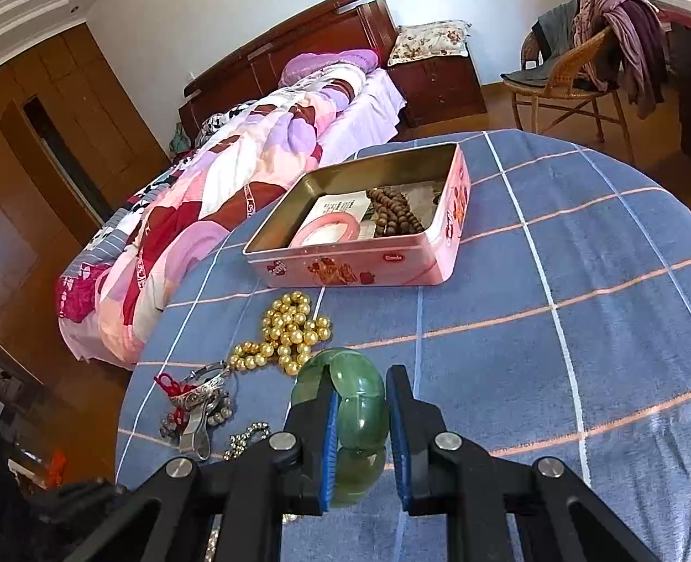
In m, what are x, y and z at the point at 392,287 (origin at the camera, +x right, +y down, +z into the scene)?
(0.037, 0.005, 0.266)

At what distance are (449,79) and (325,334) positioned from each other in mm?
2022

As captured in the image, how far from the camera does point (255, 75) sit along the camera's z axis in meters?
2.19

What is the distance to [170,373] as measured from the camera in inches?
12.26

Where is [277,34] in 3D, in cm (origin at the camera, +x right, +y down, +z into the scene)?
(-51.4, -179.6, 196.3)

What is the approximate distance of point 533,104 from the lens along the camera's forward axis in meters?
0.89

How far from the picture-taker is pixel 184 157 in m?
2.11

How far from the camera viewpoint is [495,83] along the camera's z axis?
1.92 m

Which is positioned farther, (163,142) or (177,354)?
(163,142)

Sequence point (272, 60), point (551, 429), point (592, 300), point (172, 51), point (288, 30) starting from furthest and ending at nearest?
point (172, 51), point (272, 60), point (288, 30), point (592, 300), point (551, 429)

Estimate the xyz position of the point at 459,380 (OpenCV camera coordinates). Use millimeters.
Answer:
(66, 58, 184)

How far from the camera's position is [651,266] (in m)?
0.15

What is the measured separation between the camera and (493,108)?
1808 mm

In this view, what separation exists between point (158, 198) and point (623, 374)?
137.7 centimetres

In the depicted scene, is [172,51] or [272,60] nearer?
[272,60]

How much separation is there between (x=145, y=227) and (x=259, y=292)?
83.5 centimetres

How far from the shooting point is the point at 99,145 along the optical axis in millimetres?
2457

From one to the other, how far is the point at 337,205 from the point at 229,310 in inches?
6.84

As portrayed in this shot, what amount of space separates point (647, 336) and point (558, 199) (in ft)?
0.49

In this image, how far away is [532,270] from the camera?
0.695ft

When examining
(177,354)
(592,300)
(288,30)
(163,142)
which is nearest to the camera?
(592,300)

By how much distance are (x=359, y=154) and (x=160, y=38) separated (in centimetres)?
322.7

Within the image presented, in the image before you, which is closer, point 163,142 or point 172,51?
point 172,51
